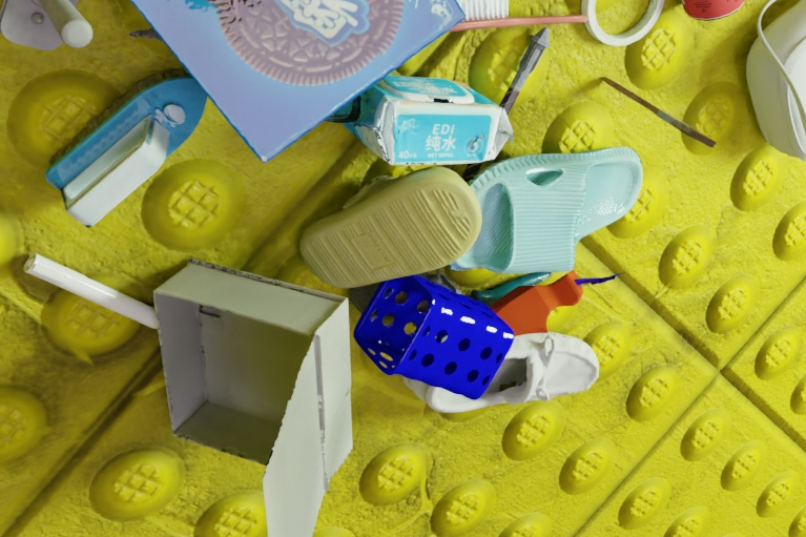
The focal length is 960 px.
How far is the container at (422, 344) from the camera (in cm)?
91.0
